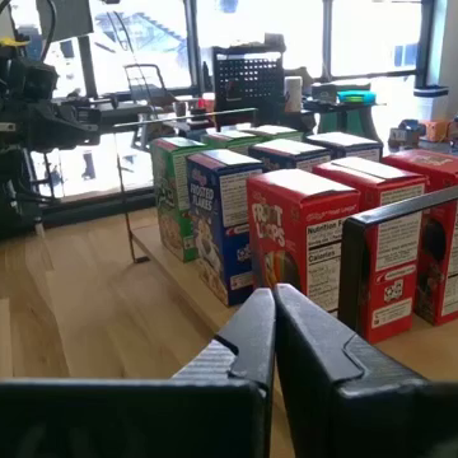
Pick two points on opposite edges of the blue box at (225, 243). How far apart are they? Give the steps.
Actual span ≈ 13.2 cm
Endpoints: (225, 150), (225, 303)
Span in the image = 303 − 150 = 153 px
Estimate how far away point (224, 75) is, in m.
2.422
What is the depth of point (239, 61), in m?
2.430
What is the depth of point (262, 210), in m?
0.277
